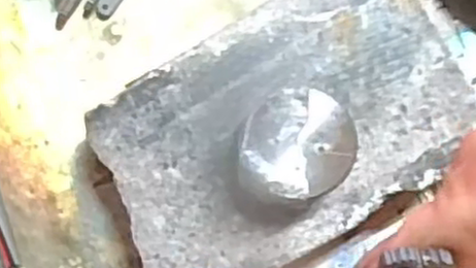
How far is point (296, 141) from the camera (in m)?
0.224
